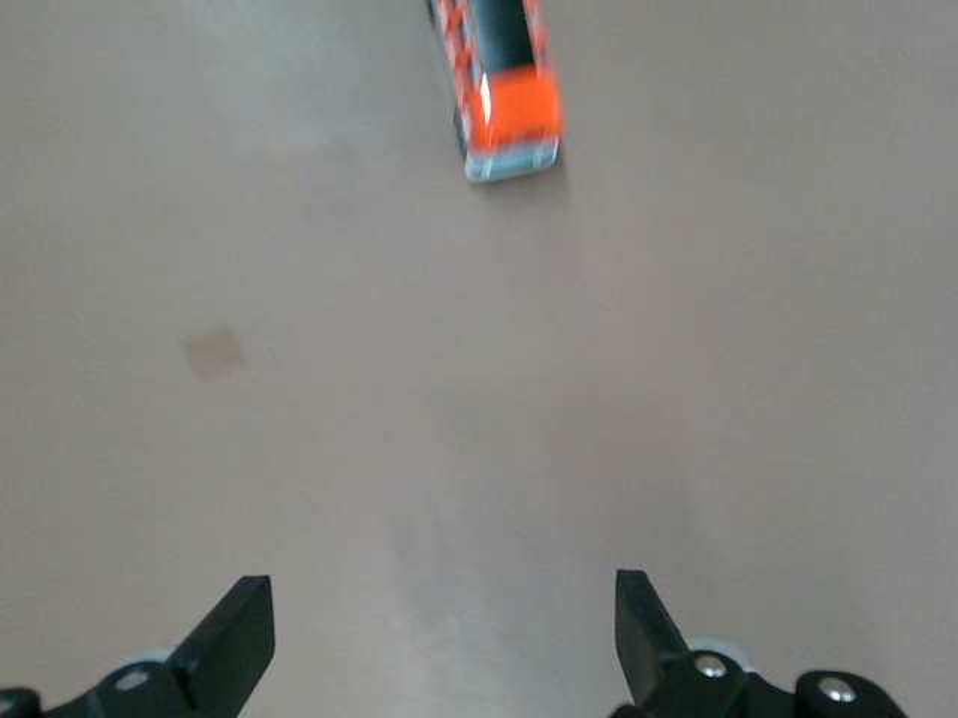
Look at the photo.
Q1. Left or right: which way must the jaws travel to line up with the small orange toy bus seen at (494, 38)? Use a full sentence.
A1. The side of the gripper that the small orange toy bus seen at (494, 38) is on is the right.

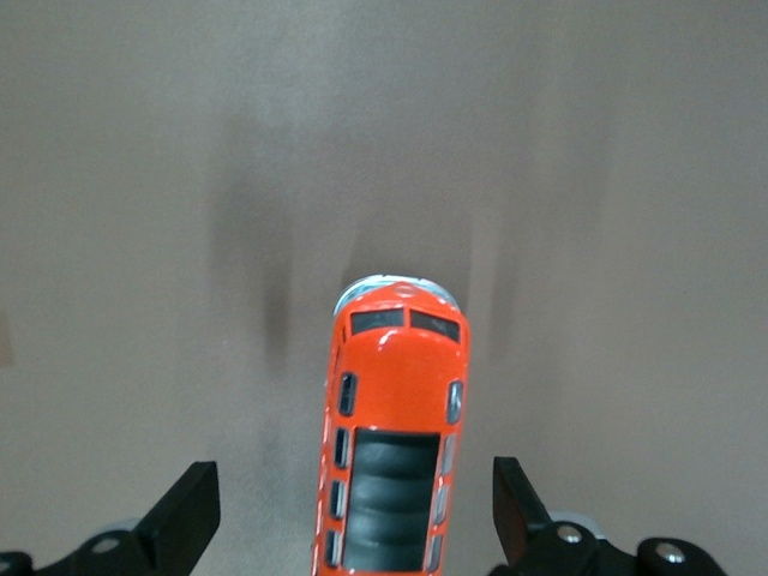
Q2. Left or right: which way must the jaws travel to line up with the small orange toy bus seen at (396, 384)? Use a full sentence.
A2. The side of the gripper that the small orange toy bus seen at (396, 384) is on is the right.

